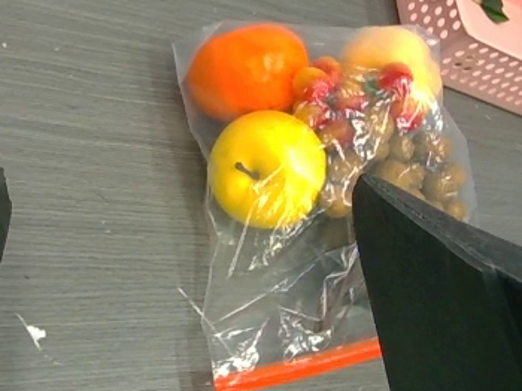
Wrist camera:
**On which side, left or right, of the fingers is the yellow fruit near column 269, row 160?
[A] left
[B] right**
B

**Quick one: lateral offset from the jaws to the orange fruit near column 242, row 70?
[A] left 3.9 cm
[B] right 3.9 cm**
B

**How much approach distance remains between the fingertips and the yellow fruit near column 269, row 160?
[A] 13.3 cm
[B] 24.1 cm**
A

